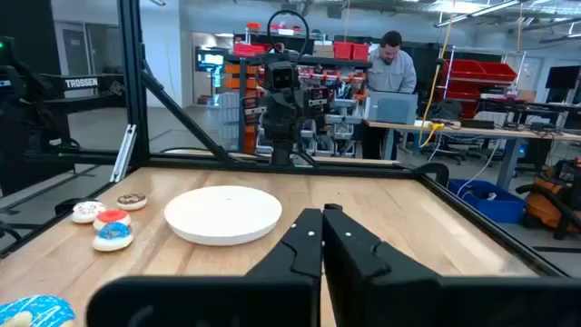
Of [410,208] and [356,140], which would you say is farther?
[356,140]

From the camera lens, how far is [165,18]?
4.530m

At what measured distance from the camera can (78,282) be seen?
1.103 ft

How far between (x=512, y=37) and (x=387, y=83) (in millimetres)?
3567

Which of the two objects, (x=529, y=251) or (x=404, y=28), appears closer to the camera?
(x=529, y=251)

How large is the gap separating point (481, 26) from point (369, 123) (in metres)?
3.659

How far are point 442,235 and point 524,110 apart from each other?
3080 mm

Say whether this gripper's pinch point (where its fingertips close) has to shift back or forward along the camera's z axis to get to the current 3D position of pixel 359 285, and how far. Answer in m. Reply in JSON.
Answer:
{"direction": "back", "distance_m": 0.045}

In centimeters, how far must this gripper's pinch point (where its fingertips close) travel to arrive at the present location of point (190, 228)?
37.8

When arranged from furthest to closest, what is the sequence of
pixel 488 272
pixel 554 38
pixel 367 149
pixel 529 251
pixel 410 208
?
pixel 554 38, pixel 367 149, pixel 410 208, pixel 529 251, pixel 488 272

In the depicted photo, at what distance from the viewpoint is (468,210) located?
571 mm

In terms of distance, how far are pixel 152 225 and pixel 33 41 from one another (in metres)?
2.551

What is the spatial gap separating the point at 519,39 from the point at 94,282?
18.439 feet

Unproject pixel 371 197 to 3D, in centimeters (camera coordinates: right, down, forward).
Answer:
(17.3, 7.1, 63.5)

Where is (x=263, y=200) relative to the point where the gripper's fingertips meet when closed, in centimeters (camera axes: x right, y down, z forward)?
(-6.2, 4.7, 43.1)

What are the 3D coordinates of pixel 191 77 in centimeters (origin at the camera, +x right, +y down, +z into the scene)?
(-162.2, -140.0, 470.8)

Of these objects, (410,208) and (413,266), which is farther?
(410,208)

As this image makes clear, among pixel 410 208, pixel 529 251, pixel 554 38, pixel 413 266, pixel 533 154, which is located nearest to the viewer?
pixel 413 266

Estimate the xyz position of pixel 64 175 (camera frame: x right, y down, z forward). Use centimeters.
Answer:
(-206.4, 10.1, 262.9)

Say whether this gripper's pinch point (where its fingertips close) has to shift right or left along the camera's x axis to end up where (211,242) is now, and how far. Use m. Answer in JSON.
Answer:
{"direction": "left", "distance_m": 0.124}

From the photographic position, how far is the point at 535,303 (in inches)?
1.39

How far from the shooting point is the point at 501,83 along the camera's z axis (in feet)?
10.084

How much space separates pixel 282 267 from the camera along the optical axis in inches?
2.42

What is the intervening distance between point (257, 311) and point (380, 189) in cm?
68.5

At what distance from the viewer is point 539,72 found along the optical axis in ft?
13.834

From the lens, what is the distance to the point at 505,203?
2.222 m

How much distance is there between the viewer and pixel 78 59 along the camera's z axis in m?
4.380
